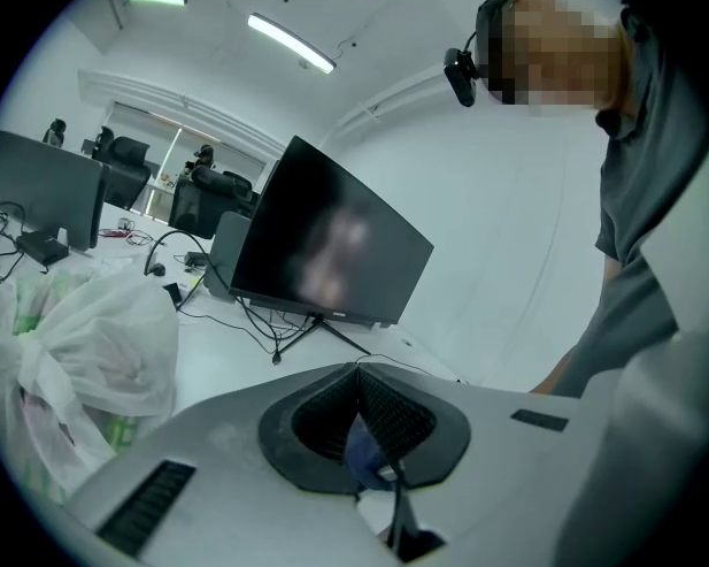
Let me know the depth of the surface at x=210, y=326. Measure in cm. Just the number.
33.6
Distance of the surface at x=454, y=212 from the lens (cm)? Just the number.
100.0
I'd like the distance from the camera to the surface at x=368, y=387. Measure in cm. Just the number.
9.4
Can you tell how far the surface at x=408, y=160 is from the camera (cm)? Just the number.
145.8
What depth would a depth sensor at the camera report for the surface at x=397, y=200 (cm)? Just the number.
142.7
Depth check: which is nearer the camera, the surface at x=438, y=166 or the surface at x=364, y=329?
surface at x=364, y=329
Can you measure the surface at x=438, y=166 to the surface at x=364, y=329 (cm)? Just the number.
139.3
